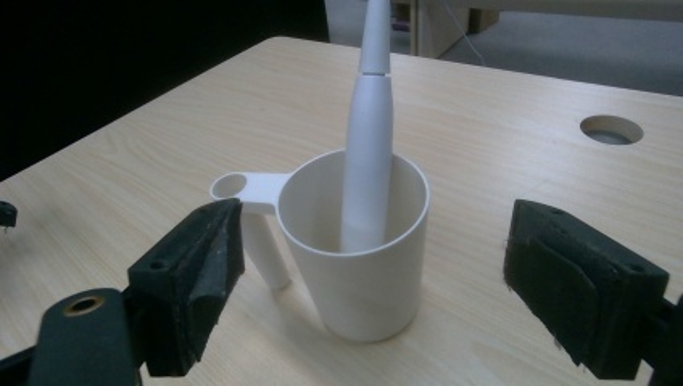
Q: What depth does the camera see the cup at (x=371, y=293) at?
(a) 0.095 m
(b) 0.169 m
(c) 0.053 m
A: (b) 0.169 m
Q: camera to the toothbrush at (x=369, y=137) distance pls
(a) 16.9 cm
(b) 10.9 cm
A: (a) 16.9 cm
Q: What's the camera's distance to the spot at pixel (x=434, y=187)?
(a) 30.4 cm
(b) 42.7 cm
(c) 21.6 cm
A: (a) 30.4 cm
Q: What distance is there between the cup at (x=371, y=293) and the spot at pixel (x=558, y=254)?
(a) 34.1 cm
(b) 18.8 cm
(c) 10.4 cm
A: (c) 10.4 cm
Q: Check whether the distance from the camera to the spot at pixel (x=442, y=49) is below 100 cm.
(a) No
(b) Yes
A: (a) No
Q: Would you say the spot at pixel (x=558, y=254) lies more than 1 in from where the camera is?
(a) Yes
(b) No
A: (a) Yes
